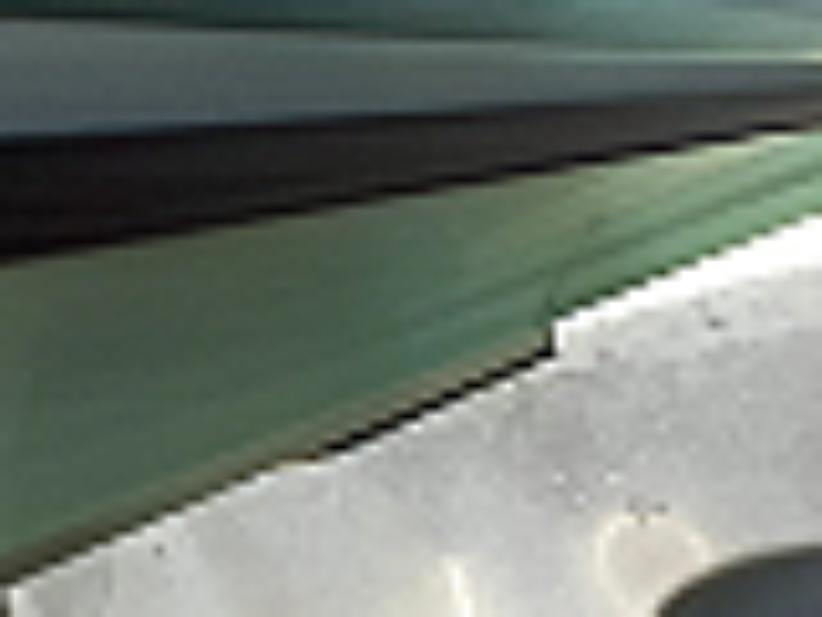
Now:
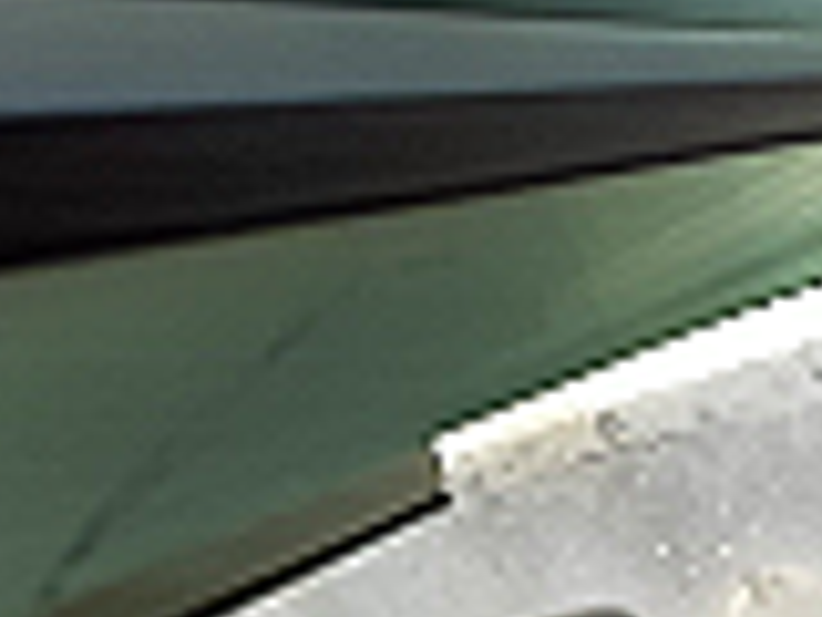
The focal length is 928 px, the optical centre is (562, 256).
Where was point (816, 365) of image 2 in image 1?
[711, 314]
